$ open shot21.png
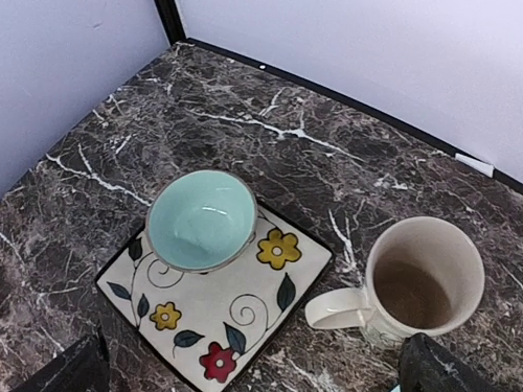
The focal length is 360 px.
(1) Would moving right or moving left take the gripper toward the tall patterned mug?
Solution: Right.
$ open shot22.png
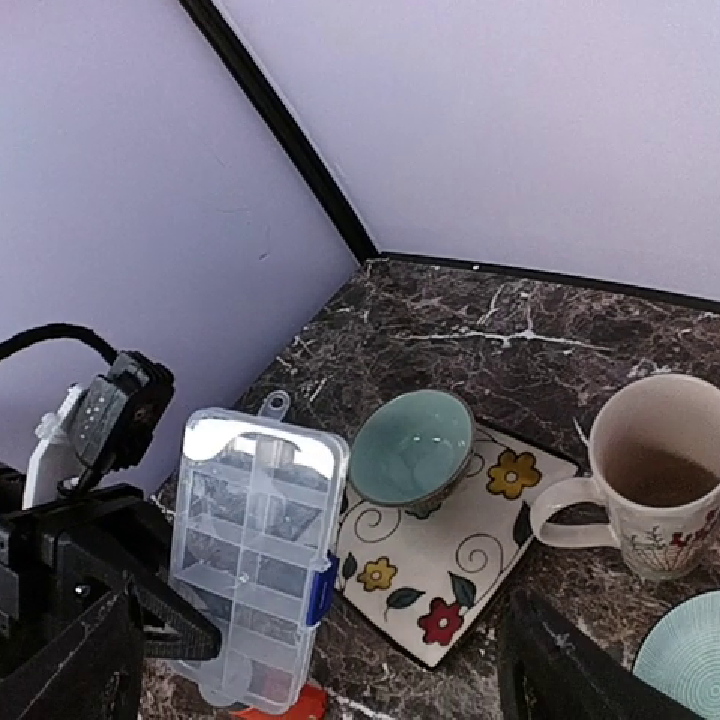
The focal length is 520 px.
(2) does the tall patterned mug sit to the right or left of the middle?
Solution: Right.
